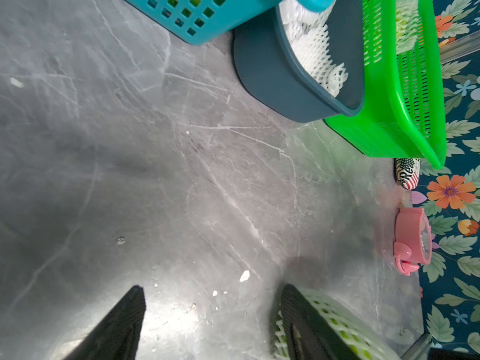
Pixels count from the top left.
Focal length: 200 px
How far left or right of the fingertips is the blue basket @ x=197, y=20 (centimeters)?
1.4 cm left.

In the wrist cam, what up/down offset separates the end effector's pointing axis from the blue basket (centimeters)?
12.1 cm up.

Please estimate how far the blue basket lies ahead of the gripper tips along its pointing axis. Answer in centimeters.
About 12.4 cm.

